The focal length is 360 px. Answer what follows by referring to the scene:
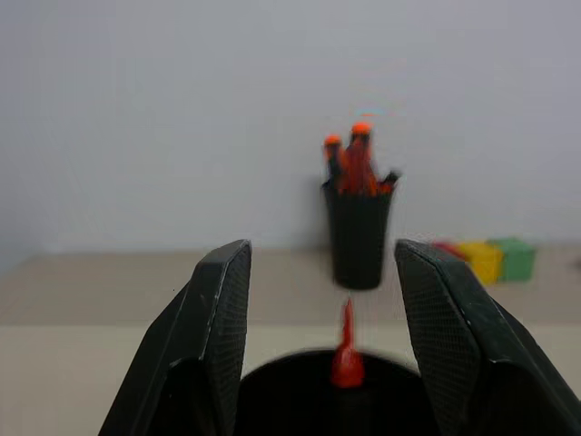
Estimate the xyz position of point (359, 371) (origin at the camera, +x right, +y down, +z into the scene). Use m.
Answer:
(0.025, 0.054, 0.130)

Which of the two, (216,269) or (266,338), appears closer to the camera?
(216,269)

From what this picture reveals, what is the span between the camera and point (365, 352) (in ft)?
0.442

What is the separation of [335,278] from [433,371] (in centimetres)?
36.3

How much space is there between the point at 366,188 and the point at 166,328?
34.5cm

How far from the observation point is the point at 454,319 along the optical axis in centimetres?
6.6

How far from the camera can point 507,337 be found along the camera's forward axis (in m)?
0.061

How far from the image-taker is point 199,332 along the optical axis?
0.062 meters

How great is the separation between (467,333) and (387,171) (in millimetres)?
445

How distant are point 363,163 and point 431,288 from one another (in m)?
0.322

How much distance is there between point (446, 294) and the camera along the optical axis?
7.0 cm

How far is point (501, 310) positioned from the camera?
0.214 ft

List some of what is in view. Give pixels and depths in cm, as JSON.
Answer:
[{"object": "red marker", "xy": [345, 349], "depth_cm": 13.3}]

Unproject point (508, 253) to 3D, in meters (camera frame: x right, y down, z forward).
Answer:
(0.254, 0.038, 0.416)

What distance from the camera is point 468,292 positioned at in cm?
6.9

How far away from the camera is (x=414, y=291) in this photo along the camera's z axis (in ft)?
0.295

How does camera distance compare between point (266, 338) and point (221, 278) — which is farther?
point (266, 338)
